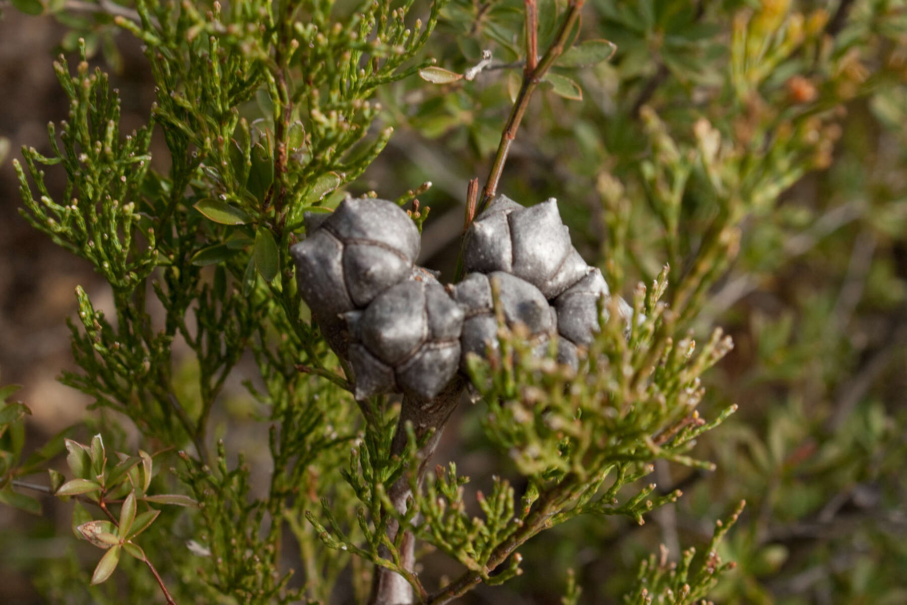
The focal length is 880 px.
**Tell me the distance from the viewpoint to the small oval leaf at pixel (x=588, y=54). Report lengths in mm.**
124 millimeters.

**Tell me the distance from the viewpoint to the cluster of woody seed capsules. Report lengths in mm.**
89 millimeters.

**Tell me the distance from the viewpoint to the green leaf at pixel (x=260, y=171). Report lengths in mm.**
104 millimeters.

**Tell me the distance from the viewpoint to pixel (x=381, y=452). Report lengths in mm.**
104 millimeters.

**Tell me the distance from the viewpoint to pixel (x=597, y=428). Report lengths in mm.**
91 millimeters.

